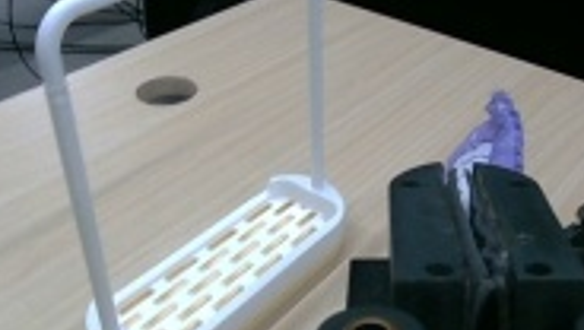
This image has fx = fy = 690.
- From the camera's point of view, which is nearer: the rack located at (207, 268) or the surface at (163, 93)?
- the rack located at (207, 268)
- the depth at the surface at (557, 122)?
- 54.1 centimeters
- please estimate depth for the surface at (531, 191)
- 9.6 centimeters
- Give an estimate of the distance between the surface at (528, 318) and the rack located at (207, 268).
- 33.6 centimeters
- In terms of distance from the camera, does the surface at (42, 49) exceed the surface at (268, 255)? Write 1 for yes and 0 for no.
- 0
